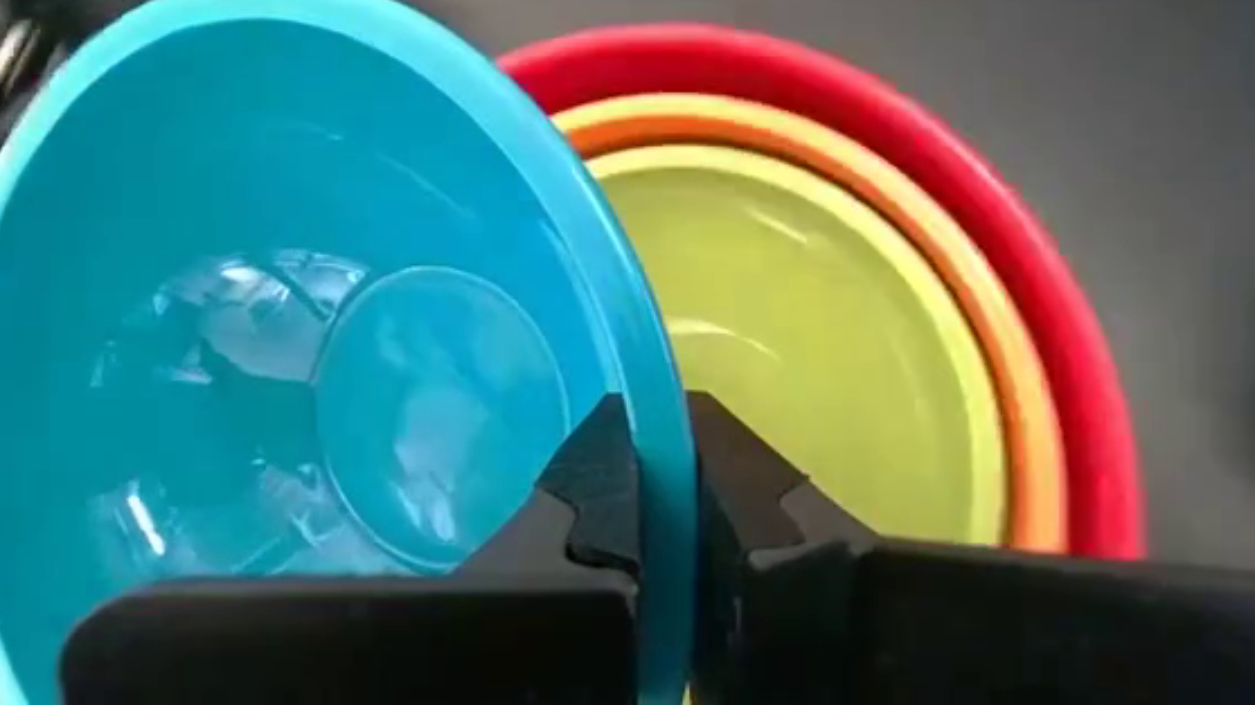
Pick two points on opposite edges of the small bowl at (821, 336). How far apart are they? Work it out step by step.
Real size ~ 15.4 cm
Edge pixels: (598, 158), (1003, 470)
Apparent size = sqrt((1003 - 598)**2 + (470 - 158)**2) = 511 px
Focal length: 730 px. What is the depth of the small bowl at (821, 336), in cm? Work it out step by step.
Distance = focal length * real size / apparent size = 730 * 15.4 / 511 = 22.0 cm
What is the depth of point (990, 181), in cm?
20.1
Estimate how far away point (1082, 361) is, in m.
0.186
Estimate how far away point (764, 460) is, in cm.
8.0
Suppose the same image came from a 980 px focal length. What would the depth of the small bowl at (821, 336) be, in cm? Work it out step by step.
Distance = focal length * real size / apparent size = 980 * 15.4 / 511 = 29.5 cm
